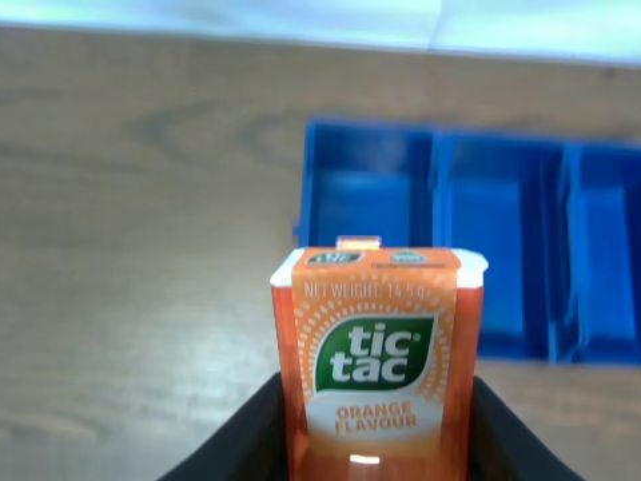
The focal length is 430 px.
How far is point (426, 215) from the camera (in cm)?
32.1
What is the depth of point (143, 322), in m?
0.35
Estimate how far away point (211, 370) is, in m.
0.34
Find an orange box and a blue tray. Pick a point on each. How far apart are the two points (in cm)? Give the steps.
Orange box: pixel (375, 306), depth ≈ 7.0 cm
Blue tray: pixel (578, 213), depth ≈ 30.9 cm
Gap in the image plane ≈ 15.3 cm
Depth gap = 30.9 - 7.0 = 23.9 cm
Total distance = sqrt(gap in the image plane^2 + depth gap^2) = sqrt(15.3^2 + 23.9^2) = 28.4 cm
